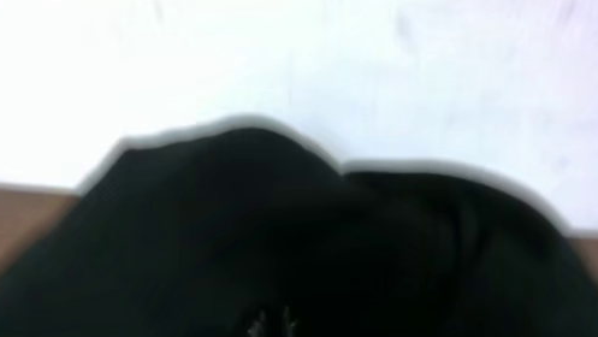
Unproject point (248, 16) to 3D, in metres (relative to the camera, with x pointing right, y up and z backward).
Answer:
(-0.025, 0.075, -0.194)

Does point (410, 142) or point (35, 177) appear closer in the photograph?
point (410, 142)

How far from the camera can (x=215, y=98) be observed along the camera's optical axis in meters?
0.229

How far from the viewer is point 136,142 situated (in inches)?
10.40

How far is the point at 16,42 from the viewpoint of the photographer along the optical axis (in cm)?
22.7

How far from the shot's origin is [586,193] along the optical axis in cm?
22.9

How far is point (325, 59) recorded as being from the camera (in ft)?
0.663

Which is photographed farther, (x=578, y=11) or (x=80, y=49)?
(x=80, y=49)

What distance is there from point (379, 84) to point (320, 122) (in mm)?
40

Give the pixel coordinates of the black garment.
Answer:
(188, 247)

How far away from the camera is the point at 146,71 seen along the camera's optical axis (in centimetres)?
22.5

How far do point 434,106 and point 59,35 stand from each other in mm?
213

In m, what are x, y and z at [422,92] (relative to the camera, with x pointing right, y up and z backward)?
(0.063, 0.039, -0.205)

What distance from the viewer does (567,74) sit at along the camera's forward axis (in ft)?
0.616

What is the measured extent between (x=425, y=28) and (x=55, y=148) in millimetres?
264

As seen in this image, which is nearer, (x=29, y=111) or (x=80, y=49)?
(x=80, y=49)

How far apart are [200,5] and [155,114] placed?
0.265ft

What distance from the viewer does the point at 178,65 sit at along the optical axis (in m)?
0.218
